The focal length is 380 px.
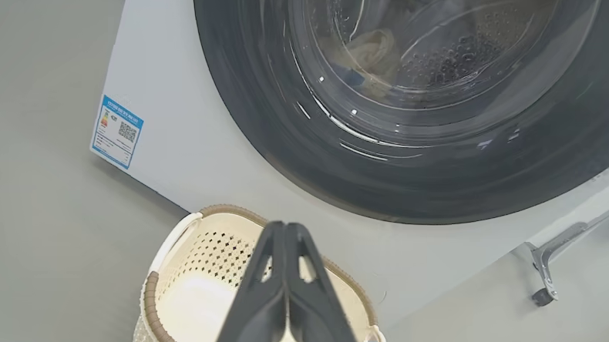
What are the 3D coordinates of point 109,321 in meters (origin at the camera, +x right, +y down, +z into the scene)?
(-0.231, 0.180, 0.432)

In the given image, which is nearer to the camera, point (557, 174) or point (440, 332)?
point (557, 174)

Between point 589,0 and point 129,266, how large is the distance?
0.57 m

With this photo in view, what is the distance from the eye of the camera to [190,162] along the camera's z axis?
1.659 ft

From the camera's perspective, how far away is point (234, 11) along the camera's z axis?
0.35m

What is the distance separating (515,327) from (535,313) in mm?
139

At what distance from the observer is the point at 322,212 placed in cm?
50.8

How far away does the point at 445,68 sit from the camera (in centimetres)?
40.3

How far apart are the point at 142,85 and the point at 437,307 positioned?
0.70m

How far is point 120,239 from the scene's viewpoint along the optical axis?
50.3 cm

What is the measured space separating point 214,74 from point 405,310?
0.45 meters

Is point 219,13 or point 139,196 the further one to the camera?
point 139,196

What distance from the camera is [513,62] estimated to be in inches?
14.95

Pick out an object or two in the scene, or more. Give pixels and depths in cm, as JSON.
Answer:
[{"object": "basket", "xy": [205, 259], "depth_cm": 50.8}]

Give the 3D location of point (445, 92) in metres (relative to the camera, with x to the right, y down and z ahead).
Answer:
(0.151, -0.084, 0.414)

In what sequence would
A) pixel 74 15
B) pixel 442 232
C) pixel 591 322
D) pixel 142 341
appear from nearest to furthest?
pixel 142 341 → pixel 442 232 → pixel 74 15 → pixel 591 322

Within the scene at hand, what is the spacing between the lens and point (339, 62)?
0.41 metres

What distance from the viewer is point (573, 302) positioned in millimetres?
1167
